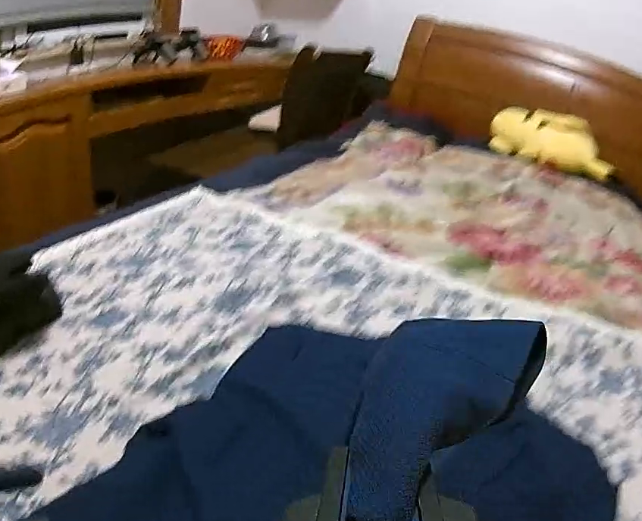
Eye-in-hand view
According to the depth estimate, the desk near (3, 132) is 97.6 centimeters from the camera.
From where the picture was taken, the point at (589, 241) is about 105.4 centimeters away.
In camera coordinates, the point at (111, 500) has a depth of 30.9 centimeters.
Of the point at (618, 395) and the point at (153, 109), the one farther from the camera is the point at (153, 109).
